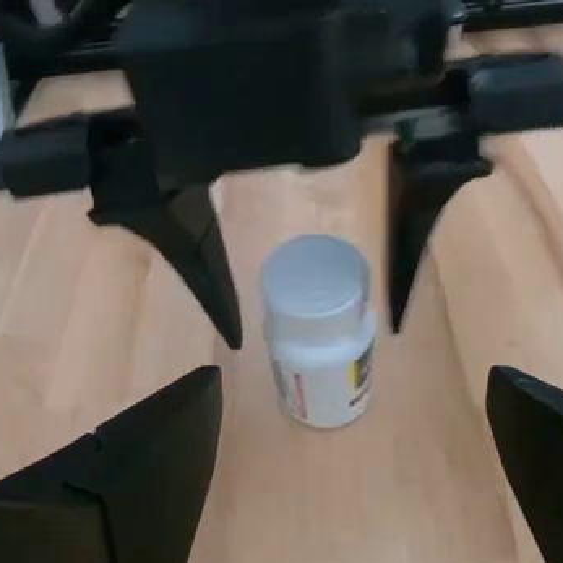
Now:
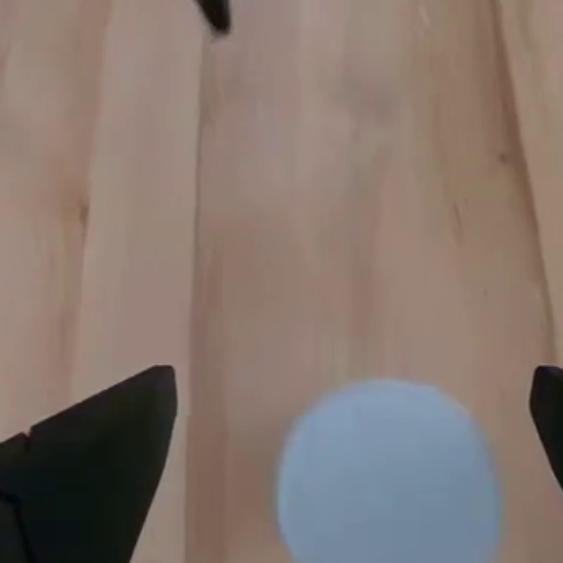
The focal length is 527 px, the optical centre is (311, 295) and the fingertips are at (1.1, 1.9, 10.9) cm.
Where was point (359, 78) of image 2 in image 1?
[320, 188]
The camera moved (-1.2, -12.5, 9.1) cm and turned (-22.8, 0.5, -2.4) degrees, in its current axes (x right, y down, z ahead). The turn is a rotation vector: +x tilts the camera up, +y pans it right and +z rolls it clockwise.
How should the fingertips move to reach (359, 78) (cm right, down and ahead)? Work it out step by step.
Same point in image 1: (320, 188)
Lens distortion: small
With the camera's turn undone = (320, 188) rotated by (22.8, -0.5, 2.4) degrees = (327, -64)
Parallax in y = -64 - 78 = -142 px
Pixels from centre = -64 - 295 = -359 px
Depth = (focal length * move down - pixels from centre * move ahead) / parallax = (527 * (-12.5) - (-359) * 9.1) / (-142) = (-6587.5 - (-3266.9)) / (-142) = -3320.6 / (-142) = 23.4 cm
Right of the camera = (x - centre x) * depth / focal length = (359 - 311) * 23.4 / 527 = 2.1 cm
Down from the camera = (y - centre y) * depth / focal length = (78 - 295) * 23.4 / 527 = -9.6 cm
From the fingertips = (right, down, depth) - fingertips = (2.1, -9.6, 23.4) - (1.1, 1.9, 10.9) = (1.0, -11.5, 12.5) cm
Between the fingers? no
